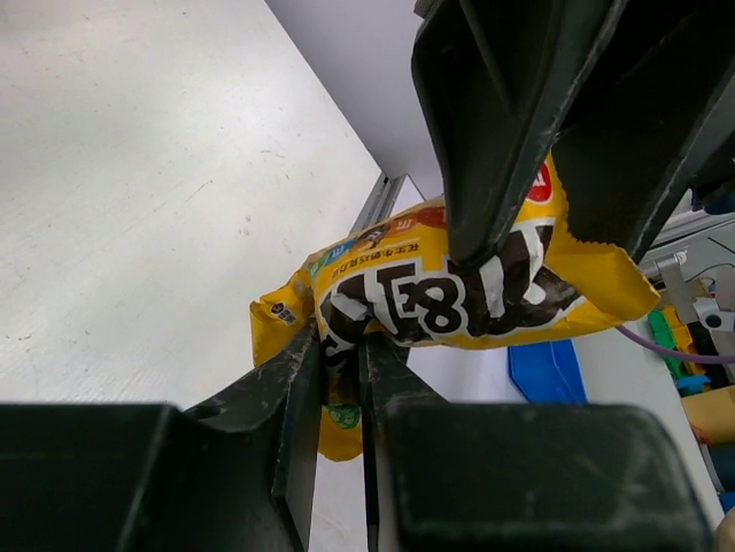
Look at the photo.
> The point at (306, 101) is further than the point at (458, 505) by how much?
About 579 millimeters
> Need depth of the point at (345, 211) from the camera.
About 587 millimeters
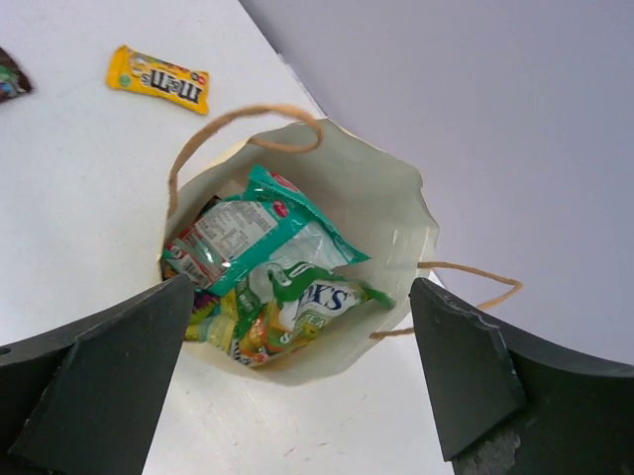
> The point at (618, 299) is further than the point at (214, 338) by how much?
About 124 millimeters
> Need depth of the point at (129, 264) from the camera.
About 466 millimeters
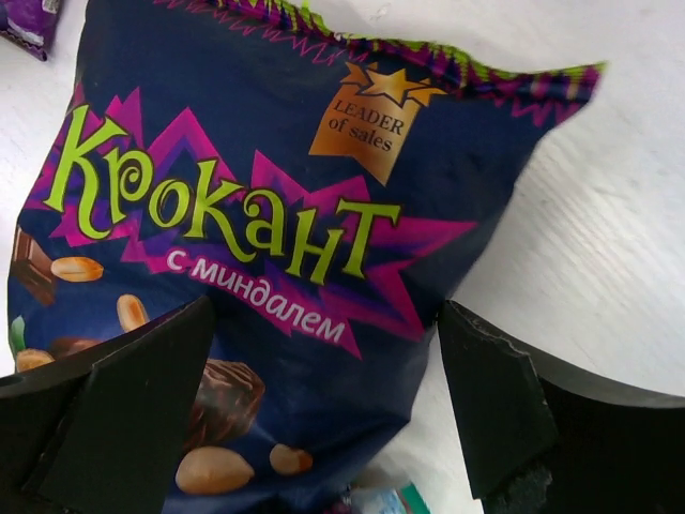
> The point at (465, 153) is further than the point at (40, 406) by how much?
About 64 millimeters
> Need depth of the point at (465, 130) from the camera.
About 130 millimeters
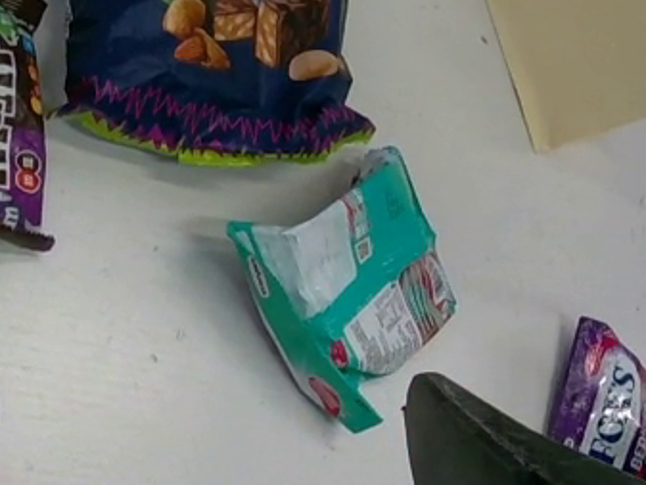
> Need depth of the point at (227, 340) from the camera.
About 389 millimeters
